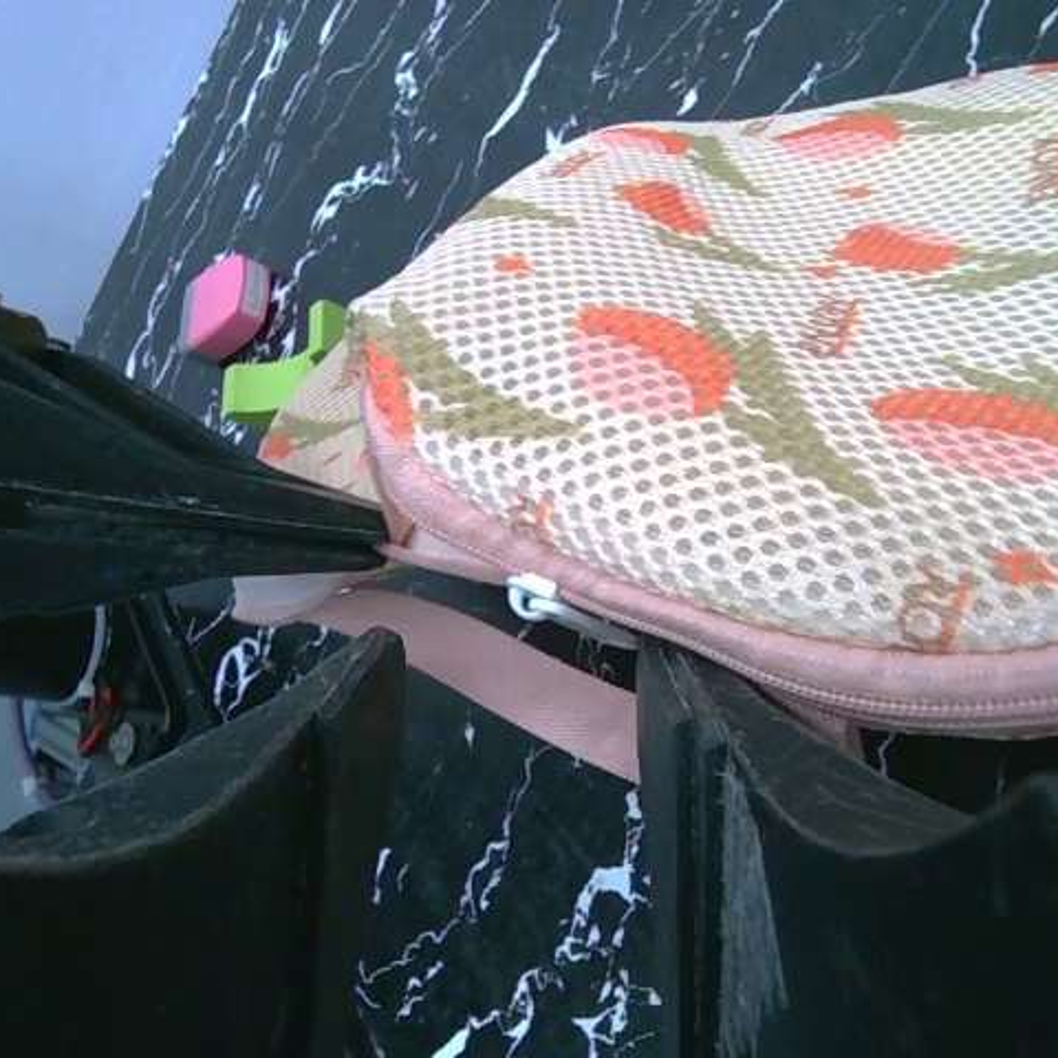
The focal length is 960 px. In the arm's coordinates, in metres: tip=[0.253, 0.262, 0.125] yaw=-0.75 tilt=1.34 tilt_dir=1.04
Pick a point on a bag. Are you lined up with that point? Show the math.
Bag: at (951, 395)
Going straight down, the gripper lands at: (843, 736)
Gap right in the image ≈ 0.064 m
Gap up in the image ≈ 0.030 m
Image right, in the arm's axes = (cos(yaw), sin(yaw)) = (cos(-0.75), sin(-0.75)) = (0.732, -0.682)
Image up, in the arm's axes = (-sin(yaw), cos(yaw)) = (0.682, 0.732)
Move = gap right · image right + gap up · image up = 0.064 · (0.732, -0.682) + 0.030 · (0.682, 0.732) = (0.067, -0.022) m
Goal = tip + move = (0.253, 0.262) + (0.067, -0.022) = (0.320, 0.240) m
Distance to move = √(0.067² + (-0.022)²) = 0.071 m
Lined up (within 0.02 m)? 0.071 ≥ 0.02, so no
